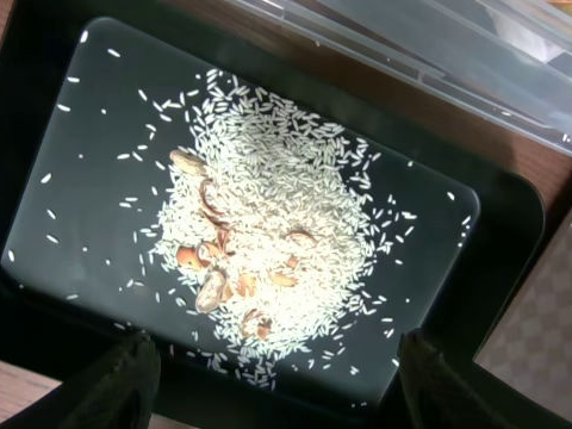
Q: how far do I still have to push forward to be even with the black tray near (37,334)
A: 90 mm
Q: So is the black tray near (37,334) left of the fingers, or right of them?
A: left
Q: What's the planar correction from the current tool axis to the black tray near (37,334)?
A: 130 mm left, 80 mm down
